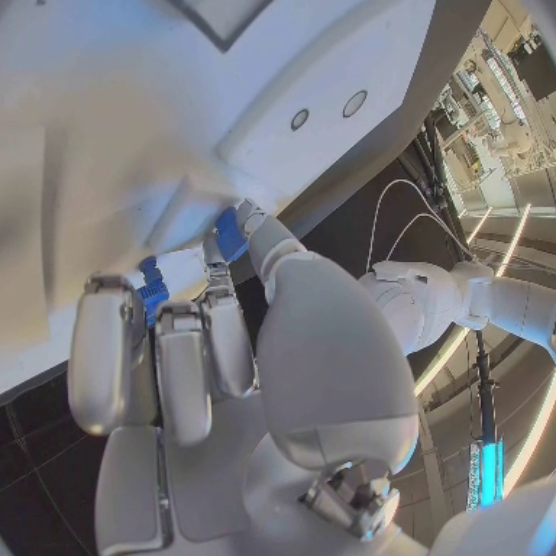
Depth estimate for the spot at pixel (362, 113), please.
Close to 13.4 cm.
which is deeper the spot at pixel (400, 110) or the spot at pixel (251, 136)
My answer is the spot at pixel (400, 110).
Does the camera see the spot at pixel (220, 120) from a shorter distance than the spot at pixel (215, 201)? (Y/N)
Y
Taking 20 cm as the threshold, is the spot at pixel (181, 223) beyond it from the camera? (Y/N)
N
Say the depth of the spot at pixel (280, 174).
Estimated at 14.1 cm.
Now find how far the spot at pixel (215, 201) is from the spot at pixel (400, 110).
It's about 24.1 cm.
Checking: how far is the spot at pixel (280, 174) from the spot at pixel (181, 223)?
About 7.8 cm apart.
